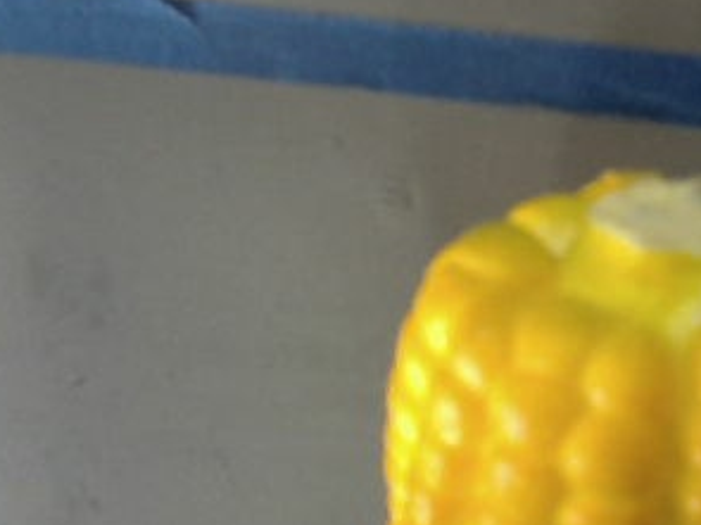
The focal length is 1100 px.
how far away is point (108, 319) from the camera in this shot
0.18 m
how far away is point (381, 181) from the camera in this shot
0.16 m
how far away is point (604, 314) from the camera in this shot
0.09 m
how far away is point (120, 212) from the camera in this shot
0.17 m
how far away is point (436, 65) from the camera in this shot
0.16 m
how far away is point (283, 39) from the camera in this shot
0.16 m
